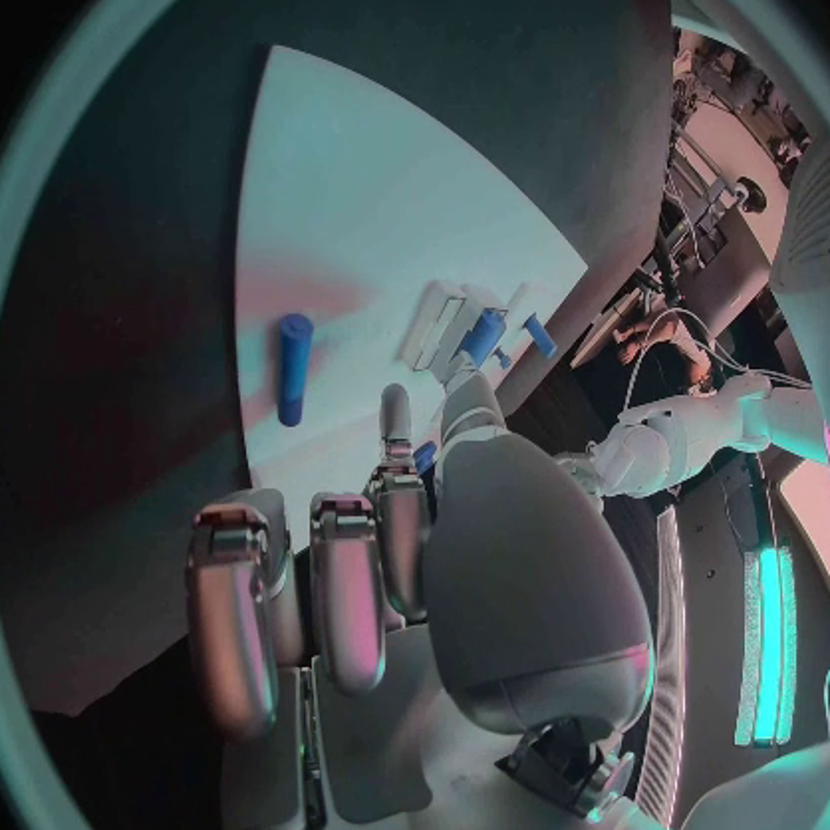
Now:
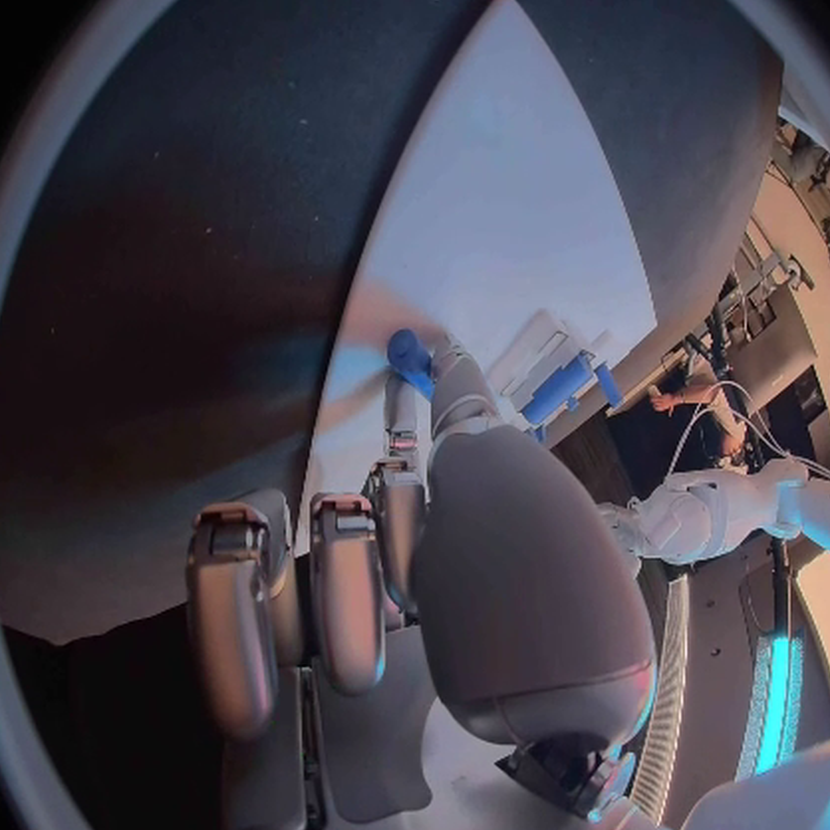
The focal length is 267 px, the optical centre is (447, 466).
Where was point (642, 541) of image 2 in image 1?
[600, 481]
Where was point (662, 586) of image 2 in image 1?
[650, 522]
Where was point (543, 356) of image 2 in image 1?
[445, 324]
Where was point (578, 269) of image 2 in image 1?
[460, 233]
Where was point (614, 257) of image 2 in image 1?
[500, 211]
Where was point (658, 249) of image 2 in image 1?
[556, 191]
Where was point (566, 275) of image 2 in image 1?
[447, 242]
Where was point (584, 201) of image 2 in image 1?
[438, 171]
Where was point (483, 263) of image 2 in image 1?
[349, 260]
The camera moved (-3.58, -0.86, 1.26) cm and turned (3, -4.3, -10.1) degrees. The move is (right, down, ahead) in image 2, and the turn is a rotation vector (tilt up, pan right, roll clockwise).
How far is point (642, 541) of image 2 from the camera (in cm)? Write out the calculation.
In image 1: (600, 481)
Lens distortion: too large to triangulate
Depth ≈ 32.2 cm
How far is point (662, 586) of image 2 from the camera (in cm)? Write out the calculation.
In image 1: (650, 522)
Lens distortion: too large to triangulate
Depth ≈ 231.7 cm
